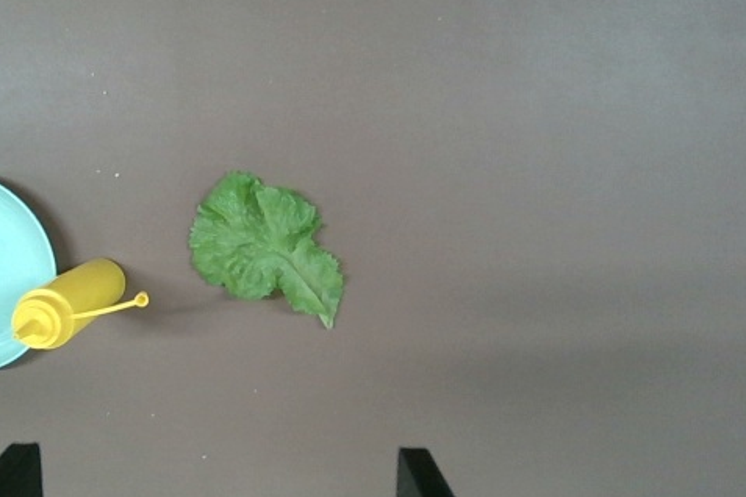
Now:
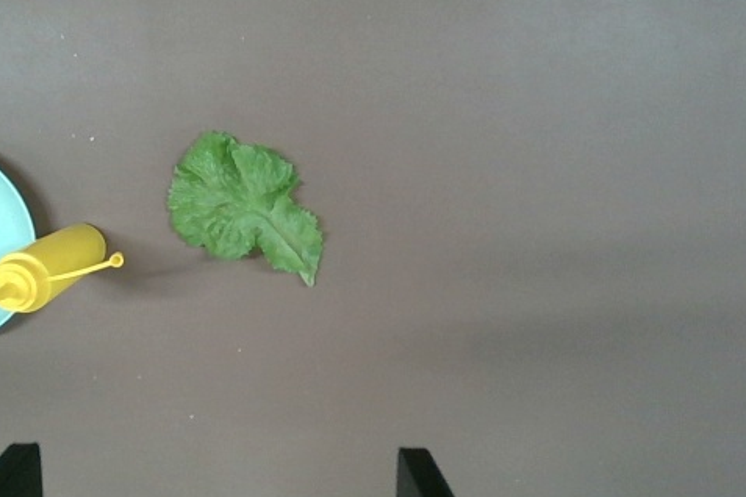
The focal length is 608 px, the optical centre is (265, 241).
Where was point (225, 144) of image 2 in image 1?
[250, 185]
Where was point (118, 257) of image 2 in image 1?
[143, 296]
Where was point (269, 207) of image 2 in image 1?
[291, 248]
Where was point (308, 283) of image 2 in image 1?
[327, 326]
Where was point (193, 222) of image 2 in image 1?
[214, 261]
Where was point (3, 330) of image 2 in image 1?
[19, 363]
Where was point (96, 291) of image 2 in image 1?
[114, 327]
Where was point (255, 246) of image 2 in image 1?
[276, 287]
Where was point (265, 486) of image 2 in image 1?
out of view
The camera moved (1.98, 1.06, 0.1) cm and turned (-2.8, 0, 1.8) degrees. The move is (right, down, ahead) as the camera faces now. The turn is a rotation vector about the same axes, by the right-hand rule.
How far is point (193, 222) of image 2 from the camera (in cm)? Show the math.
In image 1: (214, 261)
Lens distortion: small
Without the rotation = (214, 261) rotated by (2.8, 0, -1.8) degrees = (214, 233)
Disparity in x = 214 - 193 = 21 px
Pixels from centre = 214 - 265 = -51 px
Depth = (focal length · move right - pixels from centre · move ahead) / disparity = (608 · 1.98 - (-51) · 0.1) / 21 = (1203.84 - (-5.1)) / 21 = 1208.94 / 21 = 57.6 cm
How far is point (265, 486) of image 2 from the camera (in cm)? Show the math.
In image 1: out of view, so can't triangulate
Estimated depth ≈ 63.3 cm
